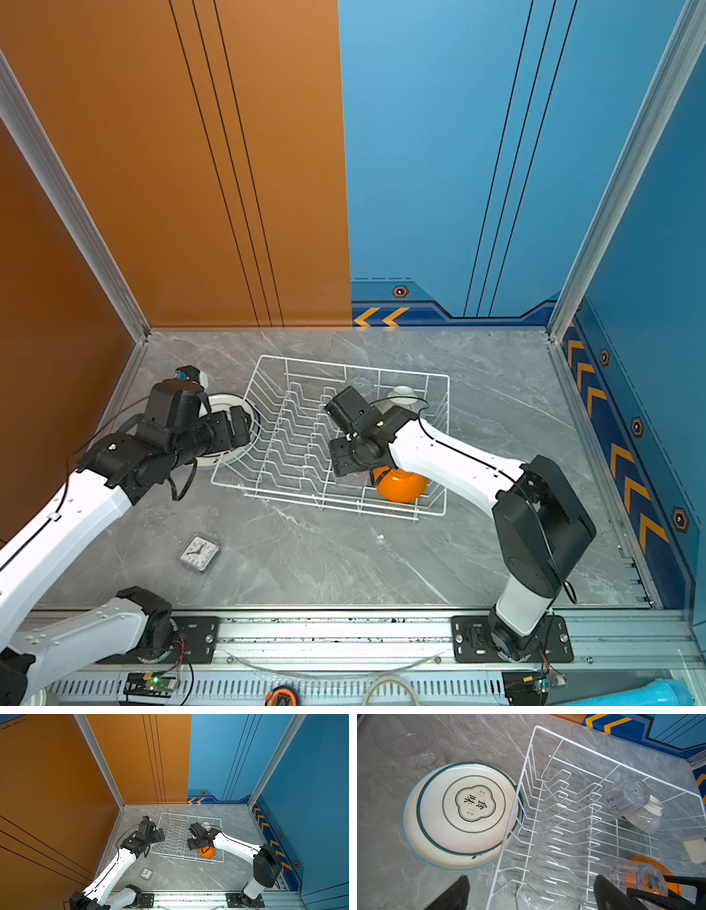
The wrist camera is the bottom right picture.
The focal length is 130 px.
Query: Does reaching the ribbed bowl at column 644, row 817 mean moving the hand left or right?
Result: Right
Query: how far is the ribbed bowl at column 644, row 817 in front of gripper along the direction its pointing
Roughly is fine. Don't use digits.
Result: Eight inches
